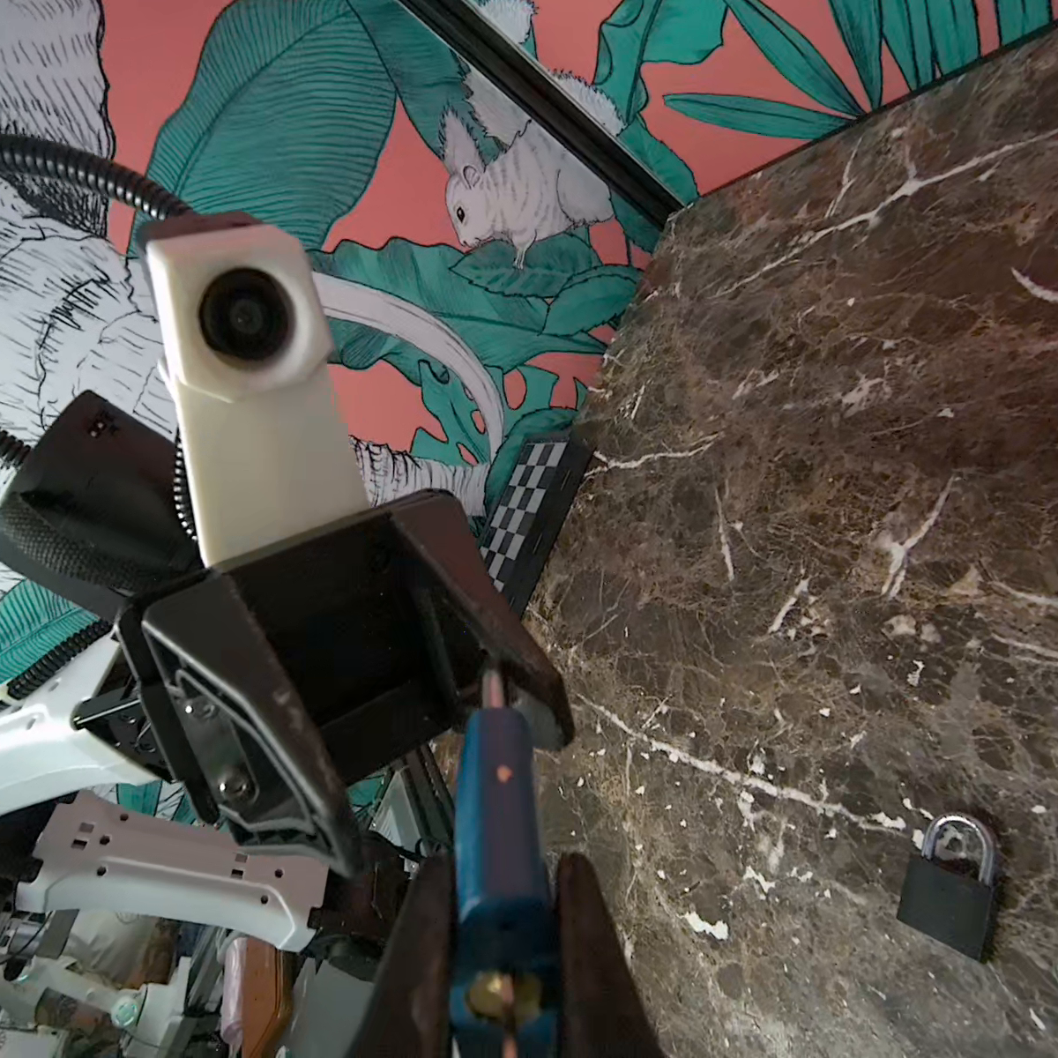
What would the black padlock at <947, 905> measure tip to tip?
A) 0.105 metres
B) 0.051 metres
B
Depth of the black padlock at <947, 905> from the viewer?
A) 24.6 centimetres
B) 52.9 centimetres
A
